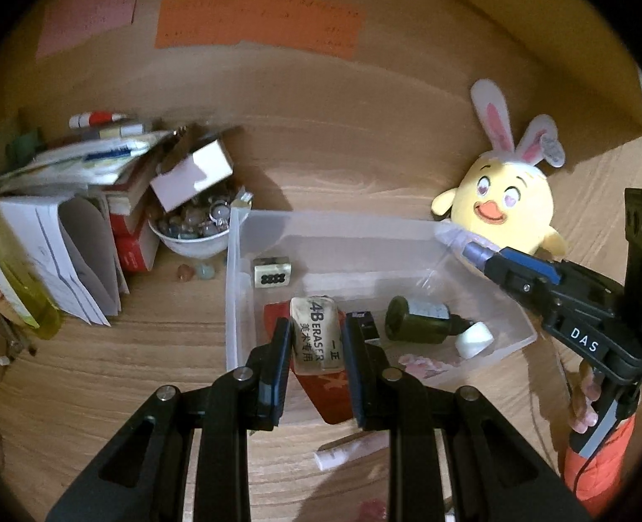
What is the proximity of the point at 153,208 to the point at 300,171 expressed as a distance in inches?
6.80

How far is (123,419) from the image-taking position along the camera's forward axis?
0.403ft

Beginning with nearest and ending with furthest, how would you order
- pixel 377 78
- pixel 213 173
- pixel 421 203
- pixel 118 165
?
1. pixel 118 165
2. pixel 213 173
3. pixel 377 78
4. pixel 421 203

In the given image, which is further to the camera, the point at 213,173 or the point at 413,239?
the point at 413,239

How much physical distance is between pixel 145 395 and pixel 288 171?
27.5cm

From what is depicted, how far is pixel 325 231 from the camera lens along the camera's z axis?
233mm

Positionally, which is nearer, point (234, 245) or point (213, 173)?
point (234, 245)

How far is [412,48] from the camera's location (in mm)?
202

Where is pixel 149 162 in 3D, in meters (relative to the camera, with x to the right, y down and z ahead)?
(-0.149, -0.085, 0.176)

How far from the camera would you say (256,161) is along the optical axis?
27.1cm

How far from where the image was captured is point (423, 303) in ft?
0.693

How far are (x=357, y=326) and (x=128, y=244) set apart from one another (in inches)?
8.05

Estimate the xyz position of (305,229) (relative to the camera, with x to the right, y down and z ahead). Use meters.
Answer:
(-0.013, -0.028, 0.226)

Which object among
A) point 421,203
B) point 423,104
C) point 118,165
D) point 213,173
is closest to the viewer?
point 118,165

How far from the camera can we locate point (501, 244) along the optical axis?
10.15 inches

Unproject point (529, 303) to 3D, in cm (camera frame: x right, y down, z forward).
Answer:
(13.8, 2.8, 12.7)

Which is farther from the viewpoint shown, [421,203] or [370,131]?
[421,203]

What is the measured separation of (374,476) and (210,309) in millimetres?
198

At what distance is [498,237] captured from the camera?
260 mm

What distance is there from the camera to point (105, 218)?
151 mm

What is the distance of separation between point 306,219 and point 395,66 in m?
0.206

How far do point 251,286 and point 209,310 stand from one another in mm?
46

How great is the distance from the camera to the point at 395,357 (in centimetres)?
21.4
